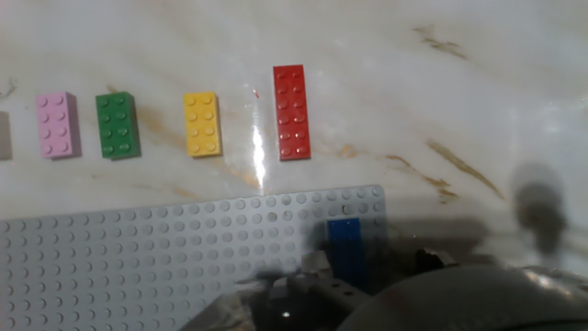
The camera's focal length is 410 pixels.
The yellow brick seen at [200, 106] sits, compared with the pink brick seen at [56, 104], to the right in the photo.
The answer for where the green brick seen at [115, 105] is vertically in the image relative to the baseplate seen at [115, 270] is up.
In image terms, the vertical direction the baseplate must move to reach the pink brick seen at [56, 104] is up.
For the green brick seen at [115, 105] to be centred across the width of the image, it must move to the right.
Vertical direction in the photo, the baseplate to the yellow brick seen at [200, 106]: up.
